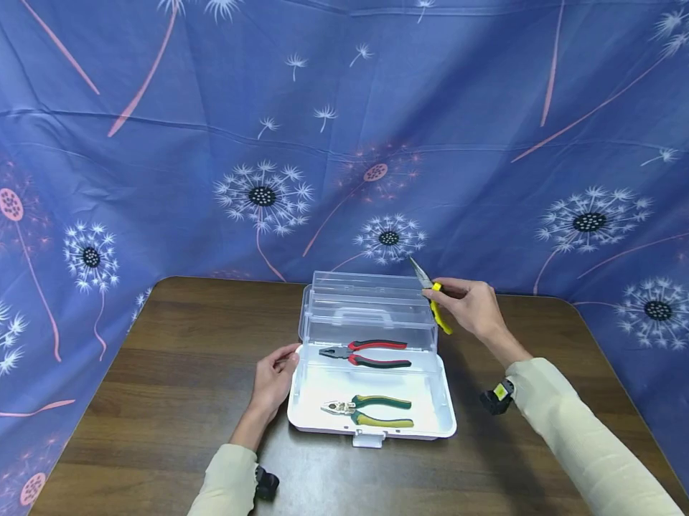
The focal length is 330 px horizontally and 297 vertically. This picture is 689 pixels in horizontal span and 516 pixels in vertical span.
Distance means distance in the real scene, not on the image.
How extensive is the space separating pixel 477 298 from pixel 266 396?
36.1 centimetres

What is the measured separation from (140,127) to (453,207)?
0.541 metres

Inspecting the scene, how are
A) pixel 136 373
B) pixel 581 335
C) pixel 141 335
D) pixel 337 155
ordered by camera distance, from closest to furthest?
1. pixel 337 155
2. pixel 136 373
3. pixel 141 335
4. pixel 581 335

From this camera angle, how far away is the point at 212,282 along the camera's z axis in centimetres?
81.7

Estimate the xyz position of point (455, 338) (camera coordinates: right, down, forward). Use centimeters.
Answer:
(24.8, 20.2, 77.3)

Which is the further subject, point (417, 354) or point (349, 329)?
point (349, 329)

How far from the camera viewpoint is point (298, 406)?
57.4cm

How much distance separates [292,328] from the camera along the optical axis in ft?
2.356

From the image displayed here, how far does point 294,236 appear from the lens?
0.670m

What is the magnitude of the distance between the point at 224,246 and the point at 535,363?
0.596 meters

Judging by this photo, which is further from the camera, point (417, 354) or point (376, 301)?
point (376, 301)

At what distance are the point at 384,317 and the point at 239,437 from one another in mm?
409

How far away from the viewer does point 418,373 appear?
0.681 m

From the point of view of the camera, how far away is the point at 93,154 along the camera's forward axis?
0.478m

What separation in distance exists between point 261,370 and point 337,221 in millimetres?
331

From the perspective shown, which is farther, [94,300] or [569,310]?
[569,310]

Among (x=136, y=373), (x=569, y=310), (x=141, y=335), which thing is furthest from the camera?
(x=569, y=310)

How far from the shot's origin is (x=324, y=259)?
0.746 meters

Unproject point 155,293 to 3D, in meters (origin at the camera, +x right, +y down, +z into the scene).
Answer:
(-0.452, 0.094, 0.763)

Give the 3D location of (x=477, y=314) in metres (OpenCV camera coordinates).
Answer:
(0.196, 0.094, 0.511)

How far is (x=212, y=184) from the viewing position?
56.0cm

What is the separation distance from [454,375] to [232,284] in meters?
0.555

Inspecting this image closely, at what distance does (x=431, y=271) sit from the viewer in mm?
793
